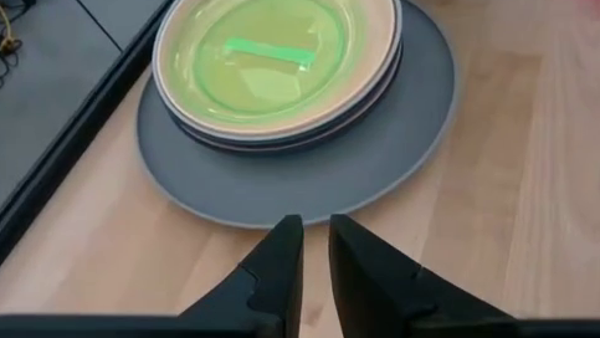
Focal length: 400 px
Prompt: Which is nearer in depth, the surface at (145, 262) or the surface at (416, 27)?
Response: surface at (145, 262)

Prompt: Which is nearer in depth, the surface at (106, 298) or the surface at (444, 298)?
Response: surface at (444, 298)

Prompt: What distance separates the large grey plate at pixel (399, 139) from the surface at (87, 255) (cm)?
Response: 24.8

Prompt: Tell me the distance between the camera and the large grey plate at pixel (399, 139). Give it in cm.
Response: 29.2

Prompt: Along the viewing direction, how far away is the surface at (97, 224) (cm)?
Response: 31.1

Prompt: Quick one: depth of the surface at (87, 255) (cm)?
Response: 29.7

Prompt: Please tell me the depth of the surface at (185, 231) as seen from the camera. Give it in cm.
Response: 29.3

